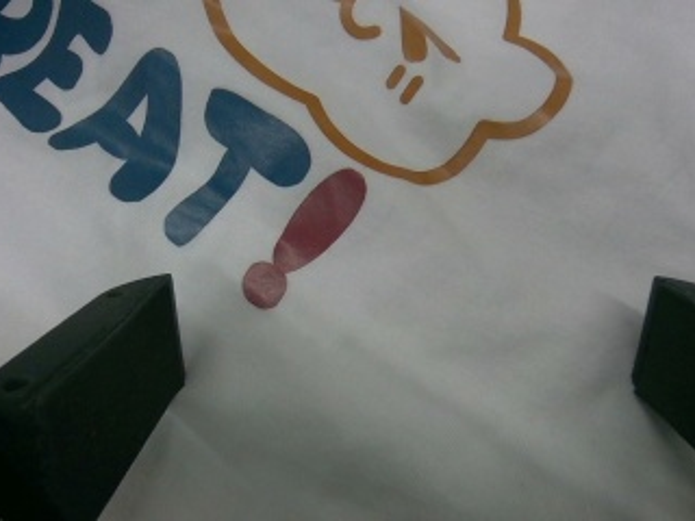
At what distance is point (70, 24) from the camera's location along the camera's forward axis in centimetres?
15.4

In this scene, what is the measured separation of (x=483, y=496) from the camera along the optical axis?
0.371ft

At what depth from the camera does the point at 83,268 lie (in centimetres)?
13.2

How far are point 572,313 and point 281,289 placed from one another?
7.9 centimetres

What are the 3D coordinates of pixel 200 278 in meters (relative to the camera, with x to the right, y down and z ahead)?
(-0.040, 0.005, 0.131)

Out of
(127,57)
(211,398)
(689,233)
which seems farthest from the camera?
(127,57)

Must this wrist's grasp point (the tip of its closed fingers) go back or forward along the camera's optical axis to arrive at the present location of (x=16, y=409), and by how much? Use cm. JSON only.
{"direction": "back", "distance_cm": 5.5}

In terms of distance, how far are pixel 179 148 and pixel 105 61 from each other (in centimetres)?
4.0

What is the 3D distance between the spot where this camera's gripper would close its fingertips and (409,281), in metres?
0.02

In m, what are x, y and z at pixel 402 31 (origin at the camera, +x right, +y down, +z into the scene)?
(0.017, -0.072, 0.146)

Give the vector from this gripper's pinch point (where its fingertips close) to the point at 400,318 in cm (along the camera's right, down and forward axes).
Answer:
(0.2, 0.9, 1.6)

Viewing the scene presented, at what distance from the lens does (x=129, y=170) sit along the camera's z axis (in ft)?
0.47

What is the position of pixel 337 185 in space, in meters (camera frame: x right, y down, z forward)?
(-0.003, -0.022, 0.138)

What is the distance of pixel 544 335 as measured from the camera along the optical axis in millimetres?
124

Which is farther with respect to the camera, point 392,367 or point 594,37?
point 594,37

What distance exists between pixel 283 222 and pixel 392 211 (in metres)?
0.03

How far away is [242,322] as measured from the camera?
0.13 metres

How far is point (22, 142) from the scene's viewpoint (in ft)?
0.48

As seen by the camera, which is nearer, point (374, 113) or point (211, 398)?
point (211, 398)

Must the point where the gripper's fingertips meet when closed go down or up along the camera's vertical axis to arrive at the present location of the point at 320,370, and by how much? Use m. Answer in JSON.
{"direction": "down", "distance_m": 0.022}

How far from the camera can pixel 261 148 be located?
5.54 inches

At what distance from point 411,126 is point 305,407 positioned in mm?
85

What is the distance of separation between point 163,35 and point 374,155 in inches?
3.09

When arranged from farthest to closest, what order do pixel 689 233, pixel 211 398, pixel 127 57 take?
pixel 127 57, pixel 689 233, pixel 211 398

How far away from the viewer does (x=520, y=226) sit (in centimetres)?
13.4

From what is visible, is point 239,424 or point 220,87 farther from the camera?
point 220,87
